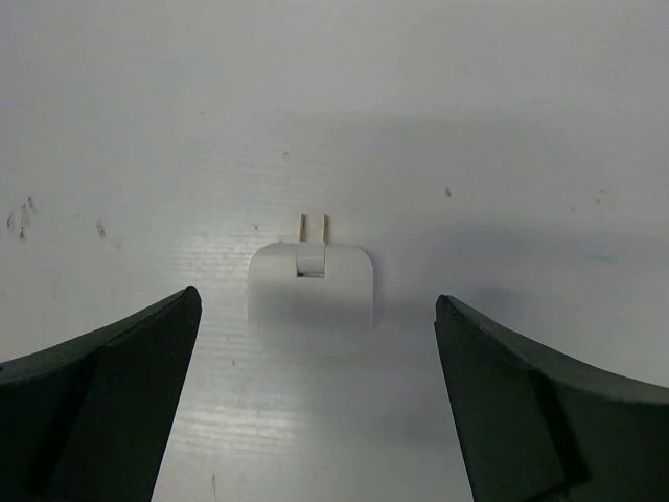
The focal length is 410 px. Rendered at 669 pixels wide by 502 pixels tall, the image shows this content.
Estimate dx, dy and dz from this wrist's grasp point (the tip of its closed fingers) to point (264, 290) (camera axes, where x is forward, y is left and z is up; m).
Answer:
(0.067, 0.030, -0.002)

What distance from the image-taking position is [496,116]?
0.222 meters

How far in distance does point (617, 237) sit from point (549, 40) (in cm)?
11.4

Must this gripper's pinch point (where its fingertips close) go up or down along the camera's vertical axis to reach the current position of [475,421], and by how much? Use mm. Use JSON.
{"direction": "down", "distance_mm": 27}

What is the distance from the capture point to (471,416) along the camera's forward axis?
0.363 feet

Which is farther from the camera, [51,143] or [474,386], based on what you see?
[51,143]

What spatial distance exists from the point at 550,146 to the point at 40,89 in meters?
0.290

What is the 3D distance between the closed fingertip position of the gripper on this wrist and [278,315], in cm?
7.1

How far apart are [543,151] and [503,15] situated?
0.078 metres

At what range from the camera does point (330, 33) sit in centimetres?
22.6

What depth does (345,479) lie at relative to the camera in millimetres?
223

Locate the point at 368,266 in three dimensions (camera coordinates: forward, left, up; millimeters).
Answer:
(214, -19, -6)

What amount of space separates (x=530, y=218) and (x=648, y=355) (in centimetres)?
9.7

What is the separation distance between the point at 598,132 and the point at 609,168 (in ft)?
0.068

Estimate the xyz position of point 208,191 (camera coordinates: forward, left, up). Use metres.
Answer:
(0.228, 0.069, 0.035)

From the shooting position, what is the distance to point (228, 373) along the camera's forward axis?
0.227m

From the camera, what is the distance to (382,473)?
222mm

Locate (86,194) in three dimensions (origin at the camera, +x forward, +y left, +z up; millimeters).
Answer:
(231, 141, 34)

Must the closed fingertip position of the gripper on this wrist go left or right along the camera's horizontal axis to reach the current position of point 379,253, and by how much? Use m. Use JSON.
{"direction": "right", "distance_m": 0.032}

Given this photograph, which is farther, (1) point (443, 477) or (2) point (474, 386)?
(1) point (443, 477)

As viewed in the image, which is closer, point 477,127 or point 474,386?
point 474,386

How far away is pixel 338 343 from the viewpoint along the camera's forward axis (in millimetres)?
217

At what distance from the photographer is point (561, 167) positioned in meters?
0.221

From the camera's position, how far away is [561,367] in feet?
0.274

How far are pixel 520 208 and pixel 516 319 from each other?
60 millimetres
